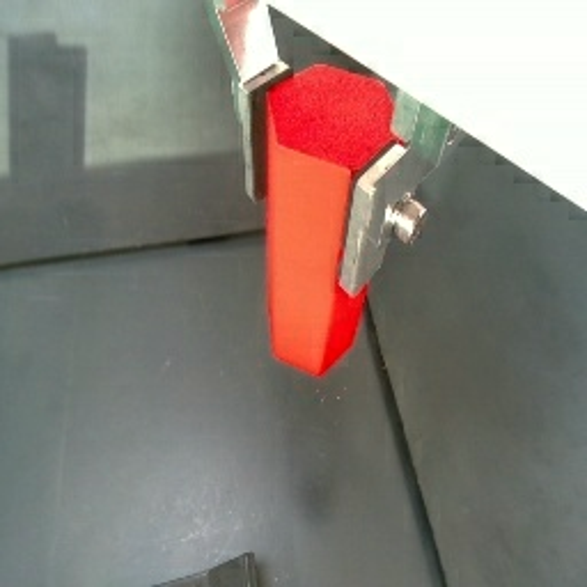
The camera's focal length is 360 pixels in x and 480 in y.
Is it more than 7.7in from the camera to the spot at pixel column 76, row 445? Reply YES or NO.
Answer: YES
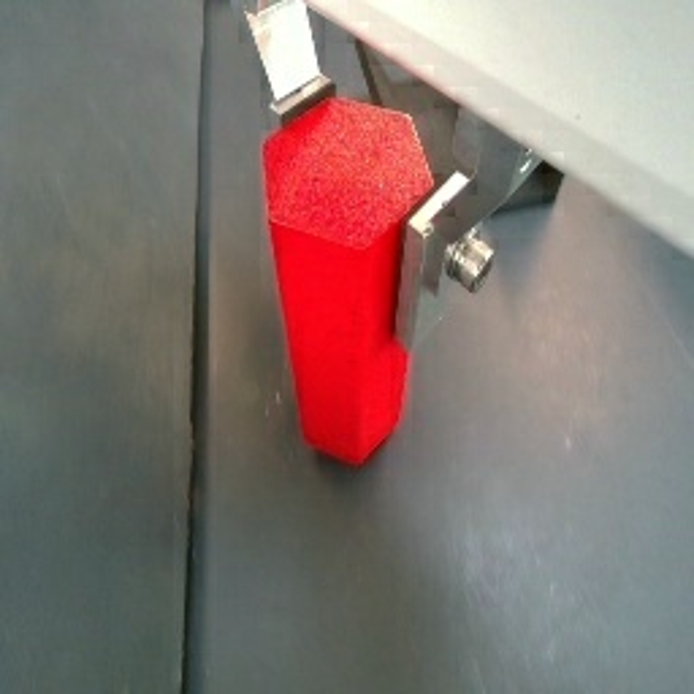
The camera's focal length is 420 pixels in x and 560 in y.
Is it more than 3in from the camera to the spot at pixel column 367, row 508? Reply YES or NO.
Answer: YES
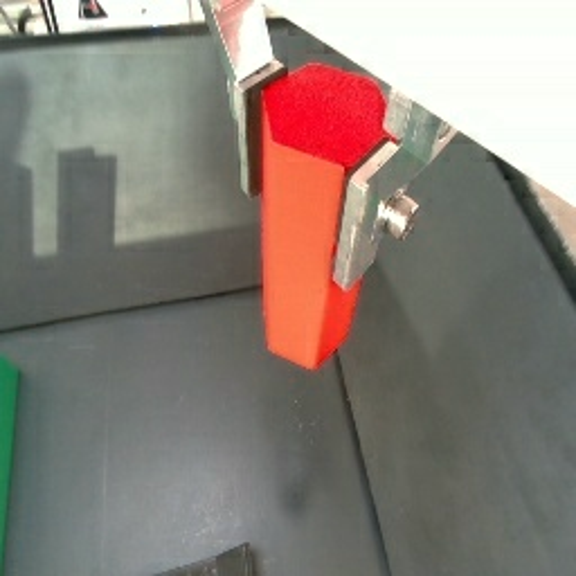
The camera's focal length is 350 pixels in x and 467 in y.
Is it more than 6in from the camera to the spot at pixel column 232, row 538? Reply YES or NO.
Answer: YES
